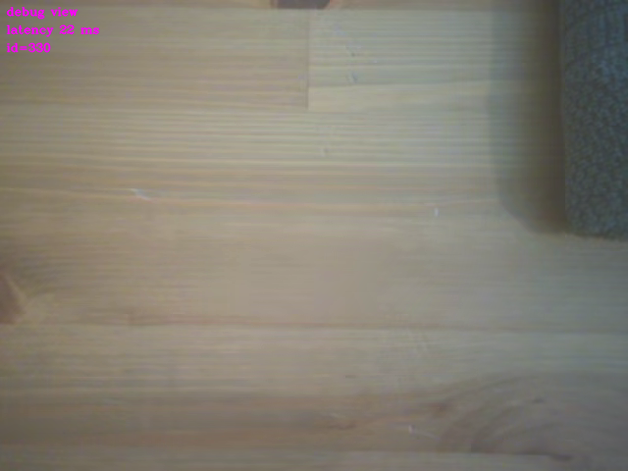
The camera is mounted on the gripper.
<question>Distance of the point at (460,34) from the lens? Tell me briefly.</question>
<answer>Somewhere near 26.3 cm.</answer>
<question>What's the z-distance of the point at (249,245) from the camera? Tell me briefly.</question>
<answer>Its depth is about 25.1 cm.</answer>
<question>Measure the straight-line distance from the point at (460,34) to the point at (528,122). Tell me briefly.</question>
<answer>About 4.8 cm.</answer>
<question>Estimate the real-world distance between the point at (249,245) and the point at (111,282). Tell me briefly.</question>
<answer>About 5.8 cm apart.</answer>
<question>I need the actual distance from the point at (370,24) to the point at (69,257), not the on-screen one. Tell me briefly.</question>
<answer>The distance is about 16.2 cm.</answer>
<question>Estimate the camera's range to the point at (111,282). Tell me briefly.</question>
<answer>Roughly 25.0 cm from the viewpoint.</answer>
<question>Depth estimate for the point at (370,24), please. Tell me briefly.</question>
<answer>It's 26.4 cm away.</answer>
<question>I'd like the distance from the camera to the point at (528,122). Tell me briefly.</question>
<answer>Estimated at 25.7 cm.</answer>
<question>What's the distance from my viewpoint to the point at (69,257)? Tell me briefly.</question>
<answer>Close to 25.2 cm.</answer>
